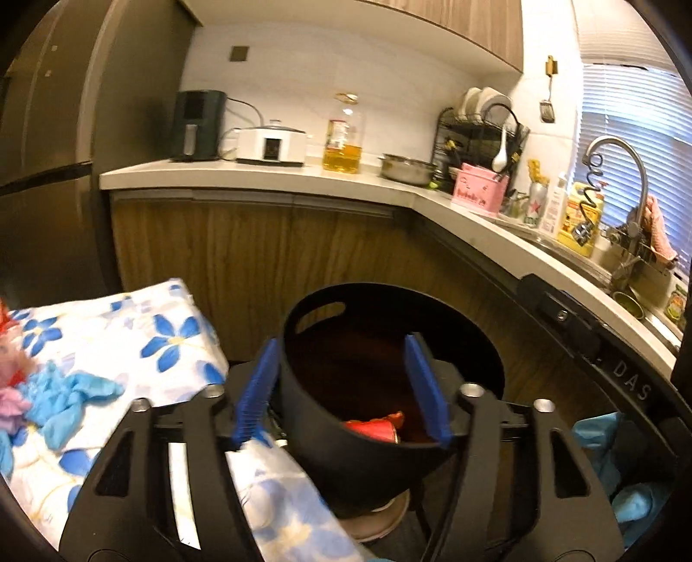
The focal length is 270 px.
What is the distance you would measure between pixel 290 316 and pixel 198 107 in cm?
99.9

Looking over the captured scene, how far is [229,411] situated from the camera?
67mm

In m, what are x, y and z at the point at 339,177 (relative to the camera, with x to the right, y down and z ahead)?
(-0.011, -0.284, 0.732)

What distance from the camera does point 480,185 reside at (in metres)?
0.675

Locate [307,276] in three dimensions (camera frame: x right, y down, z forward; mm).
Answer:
(-111, 4, 815)

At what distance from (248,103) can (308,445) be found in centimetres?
128.7

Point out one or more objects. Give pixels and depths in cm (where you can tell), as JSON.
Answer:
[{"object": "black bin", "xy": [381, 288], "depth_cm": 33.5}, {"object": "red paper cup", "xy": [372, 430]}, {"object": "floral cloth", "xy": [108, 337]}]

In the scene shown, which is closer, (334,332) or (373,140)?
(334,332)

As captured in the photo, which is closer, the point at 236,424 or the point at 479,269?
the point at 236,424

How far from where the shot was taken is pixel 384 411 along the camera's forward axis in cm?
38.3

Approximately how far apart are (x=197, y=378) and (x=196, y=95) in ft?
3.402

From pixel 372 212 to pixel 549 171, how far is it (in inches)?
30.10

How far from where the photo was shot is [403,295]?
0.336 m

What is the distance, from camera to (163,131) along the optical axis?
835 mm

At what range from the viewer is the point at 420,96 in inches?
42.77

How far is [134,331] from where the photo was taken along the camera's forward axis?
0.881 feet

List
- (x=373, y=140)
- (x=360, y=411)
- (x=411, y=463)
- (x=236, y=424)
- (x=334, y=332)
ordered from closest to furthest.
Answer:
(x=236, y=424), (x=411, y=463), (x=334, y=332), (x=360, y=411), (x=373, y=140)

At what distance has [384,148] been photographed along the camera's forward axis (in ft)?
3.911
